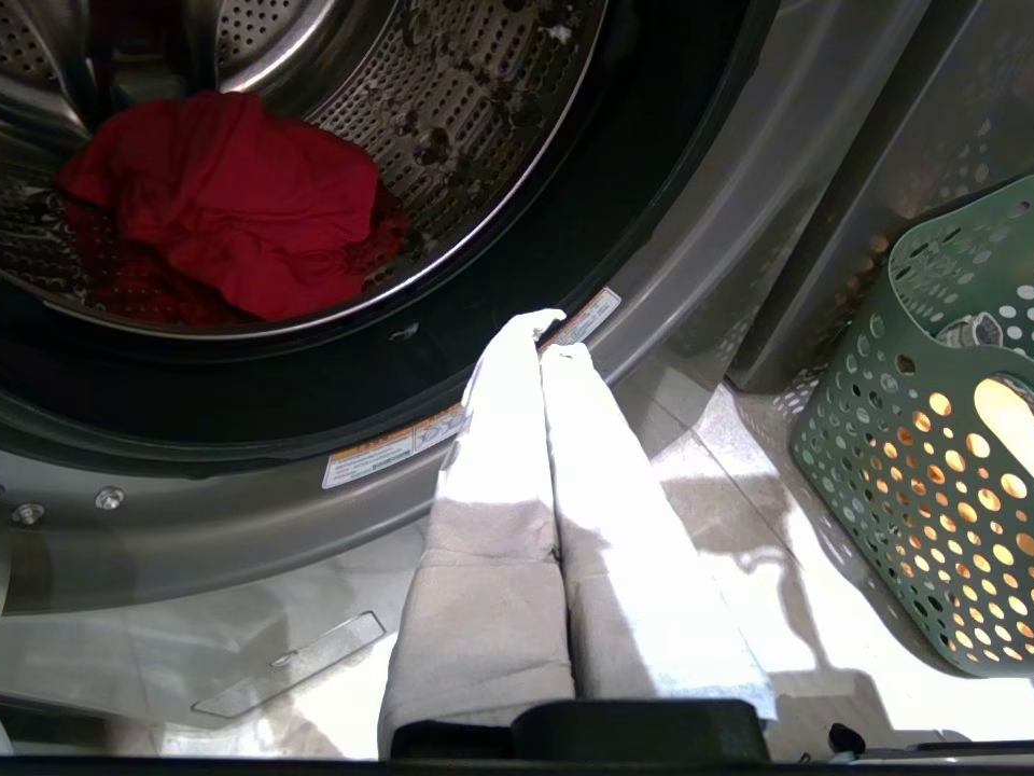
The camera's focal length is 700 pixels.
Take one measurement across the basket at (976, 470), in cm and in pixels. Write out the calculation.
True span ≈ 44.7 cm
Endpoints: (976, 202), (976, 674)
Span in the image = 674 - 202 = 472 px
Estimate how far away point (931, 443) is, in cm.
58.4
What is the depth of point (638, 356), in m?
0.550
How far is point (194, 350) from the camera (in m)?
0.444
